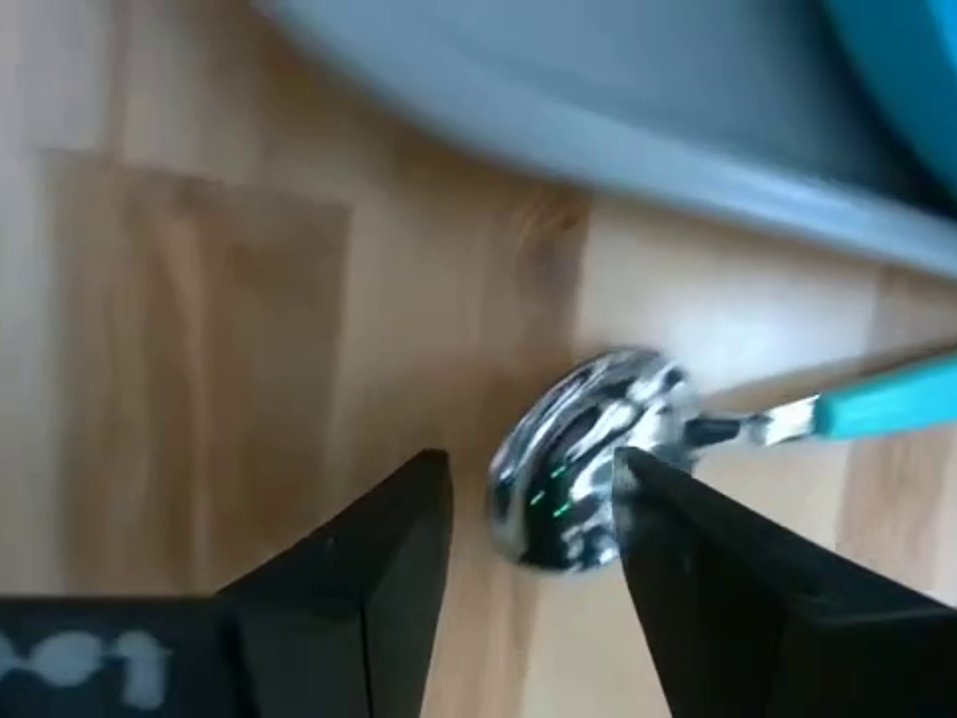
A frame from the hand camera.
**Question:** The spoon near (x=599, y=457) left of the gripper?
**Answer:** No.

